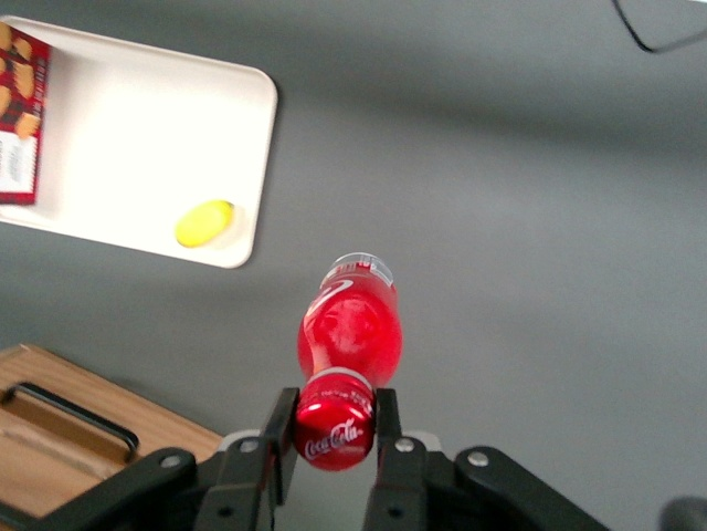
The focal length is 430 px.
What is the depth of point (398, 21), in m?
0.55
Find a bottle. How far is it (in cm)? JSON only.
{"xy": [349, 340], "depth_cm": 18.1}
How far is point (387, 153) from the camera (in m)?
0.57
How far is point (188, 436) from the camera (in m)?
0.60
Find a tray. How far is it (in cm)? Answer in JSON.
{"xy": [156, 132], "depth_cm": 57.1}
